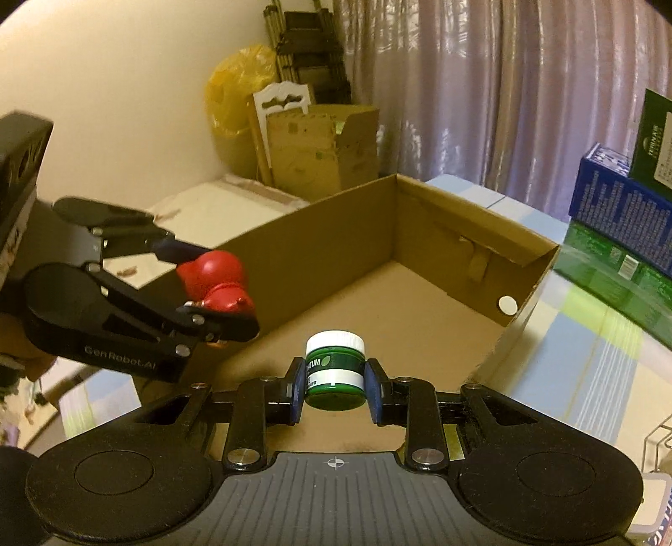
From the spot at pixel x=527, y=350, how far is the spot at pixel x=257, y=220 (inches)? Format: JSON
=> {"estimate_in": 40.8}
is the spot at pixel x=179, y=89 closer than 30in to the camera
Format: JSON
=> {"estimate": false}
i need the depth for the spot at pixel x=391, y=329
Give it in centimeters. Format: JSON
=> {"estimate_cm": 34.4}
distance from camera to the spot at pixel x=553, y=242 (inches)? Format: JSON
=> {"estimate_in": 9.4}
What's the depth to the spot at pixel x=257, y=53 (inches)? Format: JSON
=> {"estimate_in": 45.5}
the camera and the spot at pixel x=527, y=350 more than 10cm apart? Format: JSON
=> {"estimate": true}
